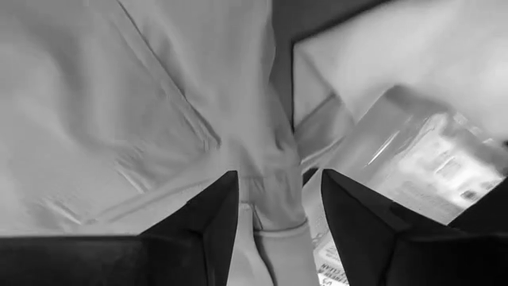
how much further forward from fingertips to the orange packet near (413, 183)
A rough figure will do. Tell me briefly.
36 mm or so.
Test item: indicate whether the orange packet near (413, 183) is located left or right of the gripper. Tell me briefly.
For the orange packet near (413, 183), it's right.
